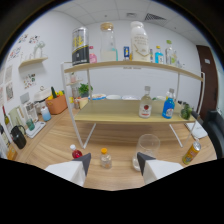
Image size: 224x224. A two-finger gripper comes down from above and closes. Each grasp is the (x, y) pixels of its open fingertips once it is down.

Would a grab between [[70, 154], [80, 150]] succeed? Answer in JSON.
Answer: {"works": true}

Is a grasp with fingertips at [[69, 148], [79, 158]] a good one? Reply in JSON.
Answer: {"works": true}

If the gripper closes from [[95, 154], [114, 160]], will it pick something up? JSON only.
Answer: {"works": false, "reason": "blocked"}

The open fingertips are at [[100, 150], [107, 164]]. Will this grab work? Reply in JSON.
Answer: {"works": true}

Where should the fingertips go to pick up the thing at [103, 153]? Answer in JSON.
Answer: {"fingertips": [[99, 159], [110, 152]]}

